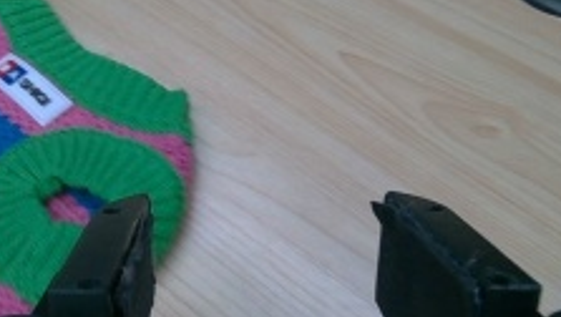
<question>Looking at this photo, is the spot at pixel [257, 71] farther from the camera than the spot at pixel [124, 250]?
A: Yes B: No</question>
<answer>A</answer>
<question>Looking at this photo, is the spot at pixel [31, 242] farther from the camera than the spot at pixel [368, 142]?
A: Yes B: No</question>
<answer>B</answer>
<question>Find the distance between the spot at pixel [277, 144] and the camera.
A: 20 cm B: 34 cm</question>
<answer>A</answer>
